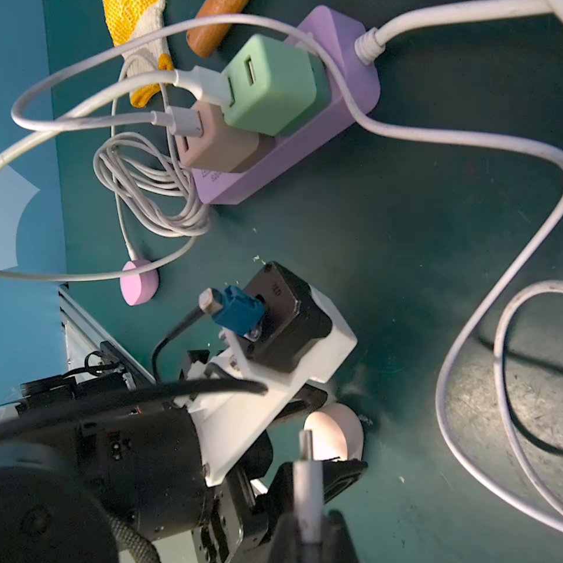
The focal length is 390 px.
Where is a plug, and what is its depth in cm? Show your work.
Position in the image: (277, 77)
Edge pixels: (225, 75), (329, 100)
Apparent size = √((329 - 225)² + (100 - 75)²) = 107 px
Real size ≈ 5.6 cm
Distance from the camera = focal length · real size / apparent size = 390 · 5.6 / 107 = 20.4 cm
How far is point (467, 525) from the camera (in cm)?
23.5
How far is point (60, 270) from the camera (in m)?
0.72
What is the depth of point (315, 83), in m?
0.21
